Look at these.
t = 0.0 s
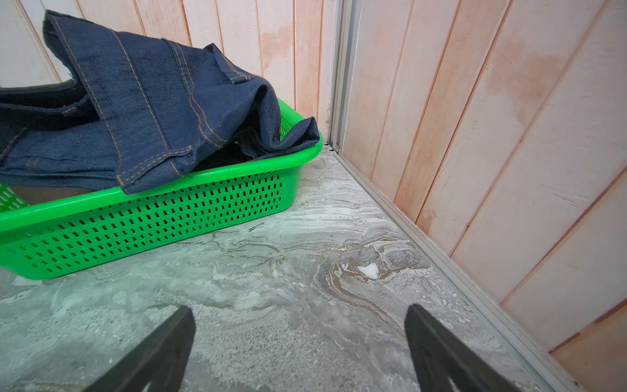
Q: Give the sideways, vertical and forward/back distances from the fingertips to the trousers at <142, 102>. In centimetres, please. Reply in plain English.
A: 14.3 cm to the left, 6.5 cm up and 16.0 cm forward from the fingertips.
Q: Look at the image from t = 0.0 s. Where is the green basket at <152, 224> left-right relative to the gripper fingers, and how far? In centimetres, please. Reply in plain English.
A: Maybe 14.6 cm to the left.
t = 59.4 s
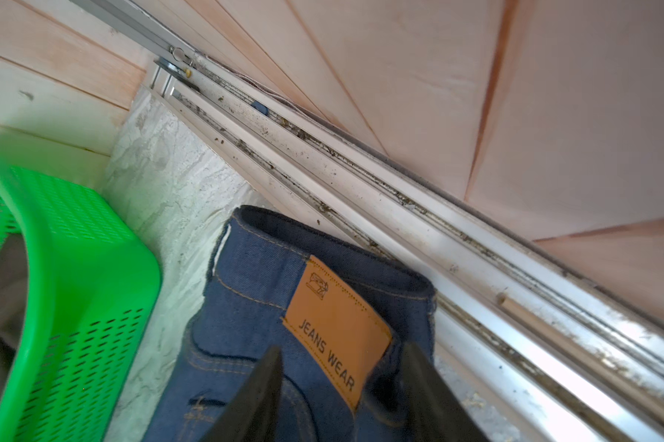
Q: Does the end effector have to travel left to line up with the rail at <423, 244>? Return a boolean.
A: False
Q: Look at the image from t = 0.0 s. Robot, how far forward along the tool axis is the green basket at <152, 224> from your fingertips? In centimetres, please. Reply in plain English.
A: The green basket at <152, 224>: 12.7 cm.
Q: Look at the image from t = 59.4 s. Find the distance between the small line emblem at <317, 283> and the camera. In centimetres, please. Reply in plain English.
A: Close to 13.4 cm.
